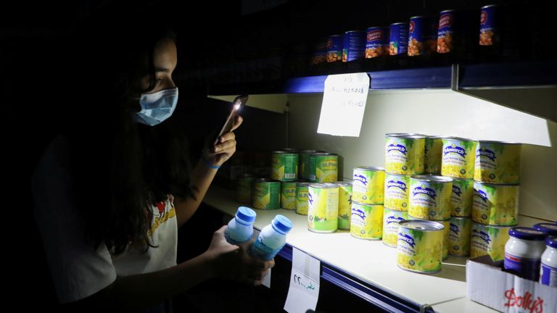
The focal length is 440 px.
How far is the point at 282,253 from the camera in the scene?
1.48m

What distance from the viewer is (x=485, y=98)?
1.00 m

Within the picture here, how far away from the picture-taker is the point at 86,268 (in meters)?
1.10

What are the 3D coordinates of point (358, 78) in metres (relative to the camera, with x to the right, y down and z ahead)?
(0.22, -0.22, 1.21)

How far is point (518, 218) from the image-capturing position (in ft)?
4.49

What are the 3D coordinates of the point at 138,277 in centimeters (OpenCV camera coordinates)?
(-39, 34, 123)

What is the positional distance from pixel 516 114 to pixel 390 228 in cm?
53

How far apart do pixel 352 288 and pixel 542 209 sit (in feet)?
2.10

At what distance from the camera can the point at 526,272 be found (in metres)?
0.92

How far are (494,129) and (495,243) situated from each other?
0.41m

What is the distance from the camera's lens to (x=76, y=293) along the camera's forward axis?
1.09 m

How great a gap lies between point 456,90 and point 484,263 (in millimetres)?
407

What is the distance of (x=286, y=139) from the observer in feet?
8.24

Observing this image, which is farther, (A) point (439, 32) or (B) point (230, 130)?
(B) point (230, 130)

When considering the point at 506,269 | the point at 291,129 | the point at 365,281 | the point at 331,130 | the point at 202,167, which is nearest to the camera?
the point at 506,269

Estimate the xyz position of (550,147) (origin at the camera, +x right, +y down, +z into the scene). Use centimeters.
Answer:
(80, -3, 128)

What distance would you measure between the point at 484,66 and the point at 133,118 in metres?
0.94

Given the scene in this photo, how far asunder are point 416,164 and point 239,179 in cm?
95

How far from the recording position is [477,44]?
103 cm

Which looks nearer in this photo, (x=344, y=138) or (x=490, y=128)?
(x=490, y=128)

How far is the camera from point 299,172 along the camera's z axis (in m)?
2.06

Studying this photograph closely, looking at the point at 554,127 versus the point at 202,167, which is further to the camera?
the point at 202,167

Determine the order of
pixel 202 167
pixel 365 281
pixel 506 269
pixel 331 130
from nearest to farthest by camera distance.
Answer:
pixel 506 269 < pixel 365 281 < pixel 331 130 < pixel 202 167
